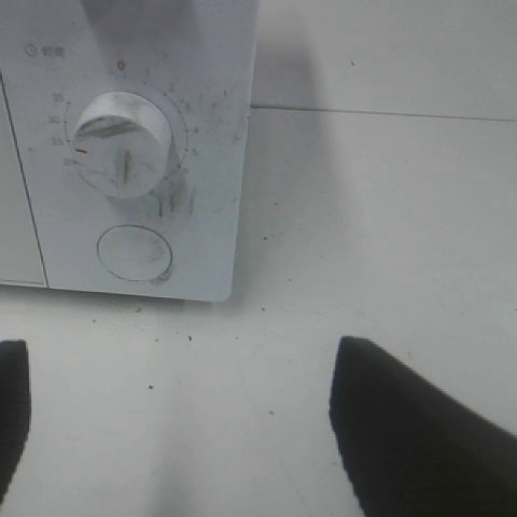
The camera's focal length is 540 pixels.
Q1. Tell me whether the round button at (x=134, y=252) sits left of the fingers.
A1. yes

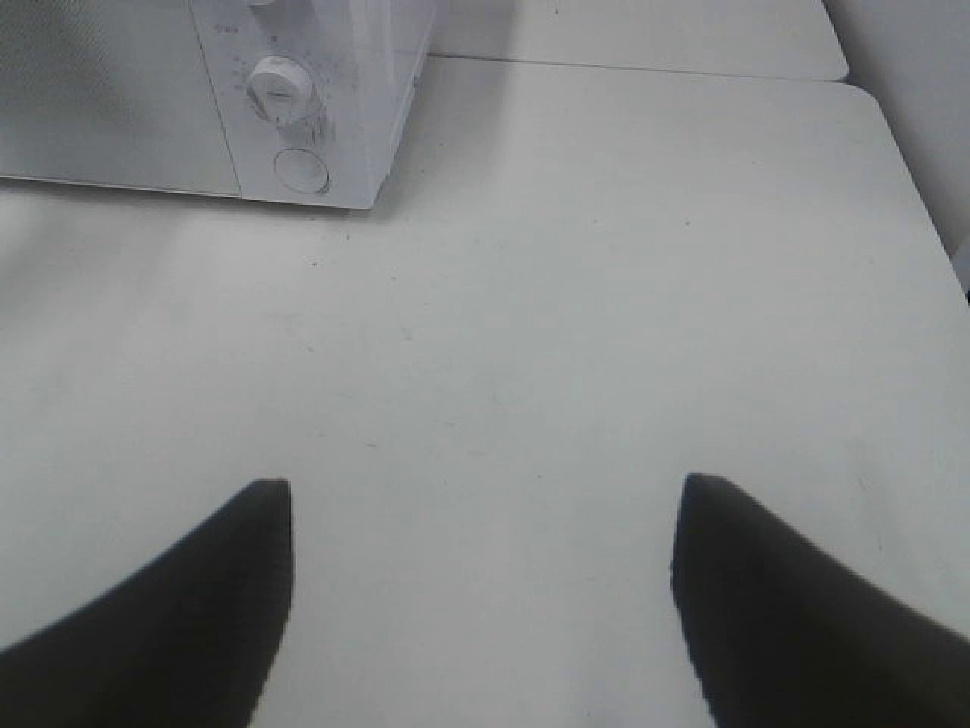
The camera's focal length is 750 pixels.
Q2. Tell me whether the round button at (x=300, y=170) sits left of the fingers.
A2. yes

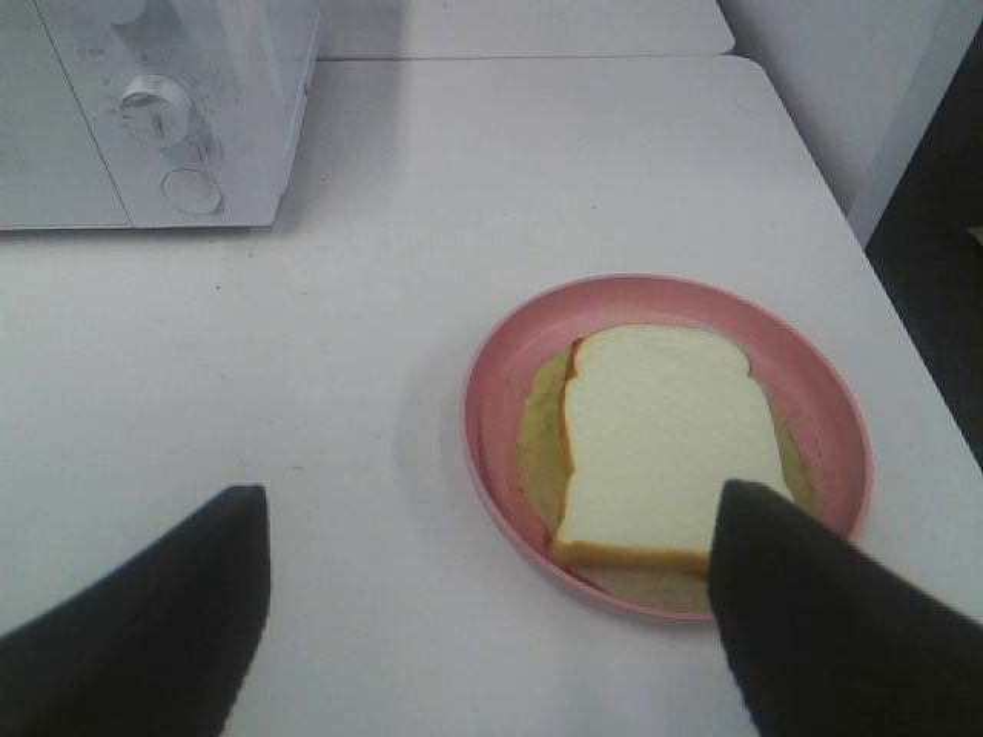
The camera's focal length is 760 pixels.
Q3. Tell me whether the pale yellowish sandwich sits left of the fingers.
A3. no

